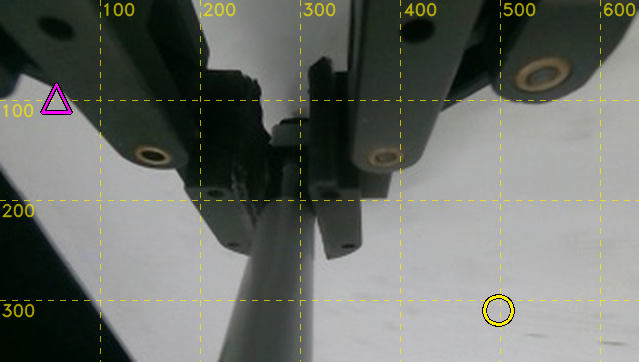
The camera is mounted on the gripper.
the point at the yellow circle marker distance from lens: 11.9 cm
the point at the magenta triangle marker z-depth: 16.3 cm
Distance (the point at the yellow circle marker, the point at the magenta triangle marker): 16.8 cm
